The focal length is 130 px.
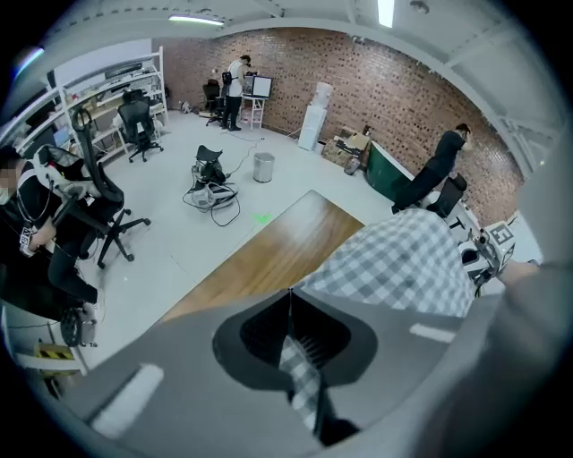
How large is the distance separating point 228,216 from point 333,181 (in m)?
1.555

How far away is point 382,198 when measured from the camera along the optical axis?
2.063m

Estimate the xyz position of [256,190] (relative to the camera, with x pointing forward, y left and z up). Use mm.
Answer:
(1473, 326, 369)

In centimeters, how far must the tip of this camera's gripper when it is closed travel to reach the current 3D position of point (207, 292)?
25.9

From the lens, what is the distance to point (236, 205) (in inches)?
51.34

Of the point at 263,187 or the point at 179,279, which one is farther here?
the point at 263,187

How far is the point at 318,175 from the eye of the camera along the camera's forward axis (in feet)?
6.316

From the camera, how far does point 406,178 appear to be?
1.619 m

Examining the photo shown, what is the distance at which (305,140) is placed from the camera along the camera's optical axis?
7.352 feet

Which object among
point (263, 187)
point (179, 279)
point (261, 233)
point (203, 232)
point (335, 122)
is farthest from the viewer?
point (335, 122)

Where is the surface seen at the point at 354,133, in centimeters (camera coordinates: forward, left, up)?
(182.1, -111.6, 146.1)

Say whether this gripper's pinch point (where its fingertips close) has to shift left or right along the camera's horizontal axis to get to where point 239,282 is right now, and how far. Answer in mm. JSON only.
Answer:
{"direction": "left", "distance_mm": 115}

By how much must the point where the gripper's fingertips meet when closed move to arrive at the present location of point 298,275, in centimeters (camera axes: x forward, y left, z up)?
(22.3, -2.4, -7.9)

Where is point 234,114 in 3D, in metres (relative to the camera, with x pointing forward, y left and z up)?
(2.135, 1.006, 2.131)

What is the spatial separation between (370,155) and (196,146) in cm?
287.4

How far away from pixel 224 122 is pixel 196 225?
241.1 cm

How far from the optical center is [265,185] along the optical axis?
5.098 ft

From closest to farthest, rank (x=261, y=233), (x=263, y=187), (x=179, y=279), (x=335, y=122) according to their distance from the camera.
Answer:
(x=261, y=233)
(x=179, y=279)
(x=263, y=187)
(x=335, y=122)

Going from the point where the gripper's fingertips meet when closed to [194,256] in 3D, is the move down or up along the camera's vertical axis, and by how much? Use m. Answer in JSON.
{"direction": "down", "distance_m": 0.201}

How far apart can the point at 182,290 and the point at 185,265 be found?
192 mm

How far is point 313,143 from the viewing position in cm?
226.4

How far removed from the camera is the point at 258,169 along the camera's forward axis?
144.2cm

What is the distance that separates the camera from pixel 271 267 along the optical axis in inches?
13.00

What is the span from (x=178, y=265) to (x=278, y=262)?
0.987 metres

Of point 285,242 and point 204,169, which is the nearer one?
point 285,242

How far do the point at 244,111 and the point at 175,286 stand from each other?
3.238 meters

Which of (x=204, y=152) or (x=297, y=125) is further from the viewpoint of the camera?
(x=297, y=125)
